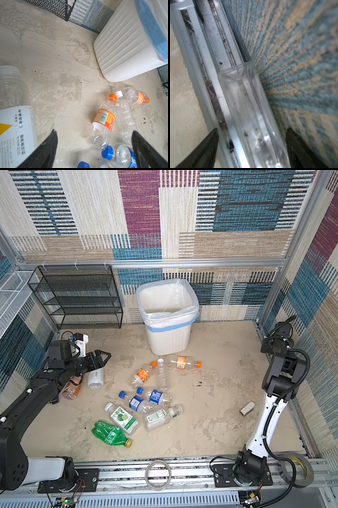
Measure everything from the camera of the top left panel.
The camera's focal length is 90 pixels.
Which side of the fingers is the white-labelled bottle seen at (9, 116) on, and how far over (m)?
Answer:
0.134 to the left
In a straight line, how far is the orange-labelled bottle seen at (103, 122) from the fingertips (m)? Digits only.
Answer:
0.170
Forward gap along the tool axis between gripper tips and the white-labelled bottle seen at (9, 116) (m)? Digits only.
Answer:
0.050
